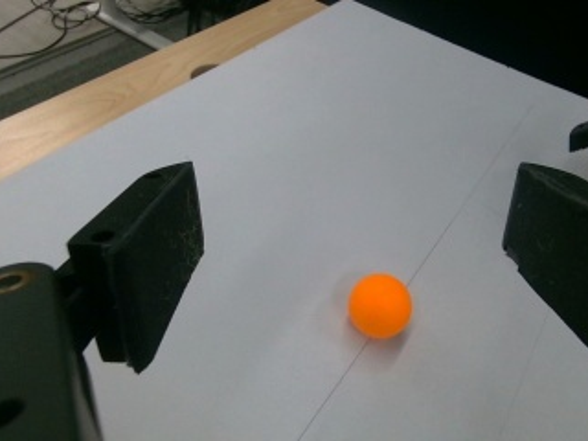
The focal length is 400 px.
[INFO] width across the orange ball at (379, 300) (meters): 0.038
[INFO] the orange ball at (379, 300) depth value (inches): 9.4
